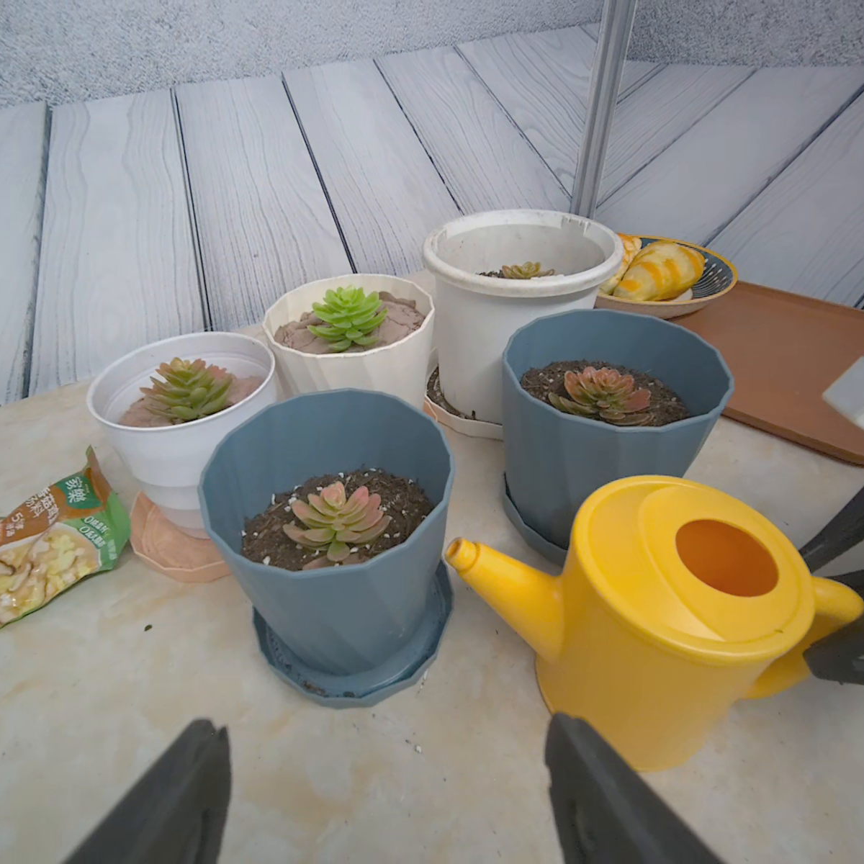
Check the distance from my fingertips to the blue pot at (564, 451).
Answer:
23.8 centimeters.
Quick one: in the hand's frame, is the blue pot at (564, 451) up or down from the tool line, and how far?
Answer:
Down: 4.2 centimeters.
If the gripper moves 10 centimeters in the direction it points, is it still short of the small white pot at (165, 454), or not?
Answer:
Yes.
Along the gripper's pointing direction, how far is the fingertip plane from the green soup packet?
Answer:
23.1 centimeters.
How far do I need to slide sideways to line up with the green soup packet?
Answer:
Left: 26.8 centimeters.
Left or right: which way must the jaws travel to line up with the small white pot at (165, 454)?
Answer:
Left.
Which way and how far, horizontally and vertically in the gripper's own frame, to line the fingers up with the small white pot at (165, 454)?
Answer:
Left: 13.4 centimeters and down: 5.2 centimeters.
